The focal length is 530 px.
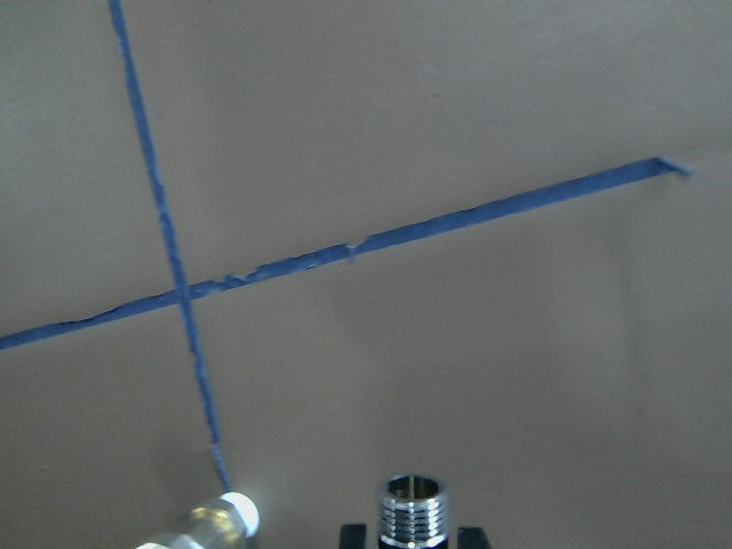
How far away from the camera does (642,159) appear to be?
28.3 centimetres

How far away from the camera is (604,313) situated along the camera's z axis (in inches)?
11.38

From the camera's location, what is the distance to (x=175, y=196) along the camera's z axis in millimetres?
367

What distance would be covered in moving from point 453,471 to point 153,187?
0.903ft

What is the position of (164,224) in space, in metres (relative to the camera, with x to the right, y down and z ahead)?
(-0.142, -0.034, 0.370)

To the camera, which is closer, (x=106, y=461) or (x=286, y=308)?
(x=286, y=308)

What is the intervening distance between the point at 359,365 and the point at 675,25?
25.7cm

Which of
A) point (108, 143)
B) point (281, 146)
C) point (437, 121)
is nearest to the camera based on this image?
point (437, 121)

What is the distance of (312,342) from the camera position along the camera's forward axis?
339 millimetres

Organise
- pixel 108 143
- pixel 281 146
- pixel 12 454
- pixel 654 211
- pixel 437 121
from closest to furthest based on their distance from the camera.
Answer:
pixel 654 211, pixel 437 121, pixel 281 146, pixel 108 143, pixel 12 454

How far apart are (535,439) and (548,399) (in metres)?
0.02

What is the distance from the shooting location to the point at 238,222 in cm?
35.3

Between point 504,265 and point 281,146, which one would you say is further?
point 281,146

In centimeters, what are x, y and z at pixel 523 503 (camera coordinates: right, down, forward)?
(8.9, 13.2, 30.3)

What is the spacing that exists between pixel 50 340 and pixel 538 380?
0.35 m

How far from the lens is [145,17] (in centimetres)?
37.2

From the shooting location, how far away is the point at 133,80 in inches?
14.77

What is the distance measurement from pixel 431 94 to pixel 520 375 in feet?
0.57

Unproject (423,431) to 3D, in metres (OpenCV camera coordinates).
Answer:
(0.034, 0.096, 0.319)

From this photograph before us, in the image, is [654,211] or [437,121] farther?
[437,121]

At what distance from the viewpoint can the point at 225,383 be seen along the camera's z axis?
0.36m

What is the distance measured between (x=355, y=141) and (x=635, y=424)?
228 mm

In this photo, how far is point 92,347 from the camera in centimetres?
39.0
